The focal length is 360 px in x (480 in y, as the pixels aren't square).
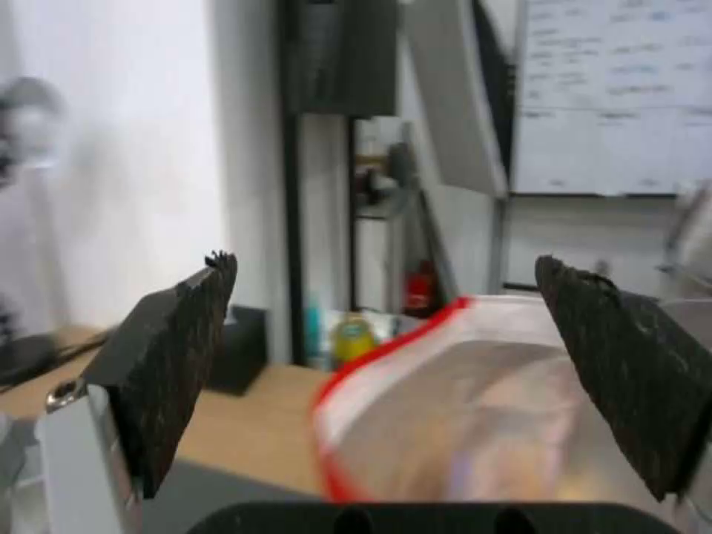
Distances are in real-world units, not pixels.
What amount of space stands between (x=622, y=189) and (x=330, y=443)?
9.063 feet

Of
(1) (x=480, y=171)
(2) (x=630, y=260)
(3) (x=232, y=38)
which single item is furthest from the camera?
(2) (x=630, y=260)

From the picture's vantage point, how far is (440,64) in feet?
4.982

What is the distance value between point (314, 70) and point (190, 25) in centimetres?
25.6

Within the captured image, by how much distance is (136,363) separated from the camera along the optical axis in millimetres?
77

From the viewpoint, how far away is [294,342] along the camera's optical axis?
3.131ft

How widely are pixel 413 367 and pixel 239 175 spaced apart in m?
0.670

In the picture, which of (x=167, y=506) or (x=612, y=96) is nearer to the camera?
(x=167, y=506)

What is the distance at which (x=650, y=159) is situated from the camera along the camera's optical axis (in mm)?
2245

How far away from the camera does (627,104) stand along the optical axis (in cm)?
222.3

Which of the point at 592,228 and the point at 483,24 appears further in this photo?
the point at 592,228

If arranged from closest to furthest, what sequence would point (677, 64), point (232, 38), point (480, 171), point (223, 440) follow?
point (223, 440), point (232, 38), point (480, 171), point (677, 64)

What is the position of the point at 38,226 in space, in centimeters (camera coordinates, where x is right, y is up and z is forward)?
(-78.7, 7.1, 87.3)

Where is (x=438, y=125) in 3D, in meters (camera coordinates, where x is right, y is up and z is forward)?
(0.390, 0.507, 1.737)

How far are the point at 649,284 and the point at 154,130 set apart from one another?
9.901 feet

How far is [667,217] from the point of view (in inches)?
93.49

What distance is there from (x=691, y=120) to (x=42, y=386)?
3.146m

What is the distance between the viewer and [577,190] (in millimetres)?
2372

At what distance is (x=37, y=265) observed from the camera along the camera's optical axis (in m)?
0.886

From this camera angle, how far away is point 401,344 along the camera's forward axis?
0.250 m

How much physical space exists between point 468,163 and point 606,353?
5.452 feet

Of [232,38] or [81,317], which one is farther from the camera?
[81,317]

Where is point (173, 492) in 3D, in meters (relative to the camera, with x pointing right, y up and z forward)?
(-0.268, -0.248, 0.517)
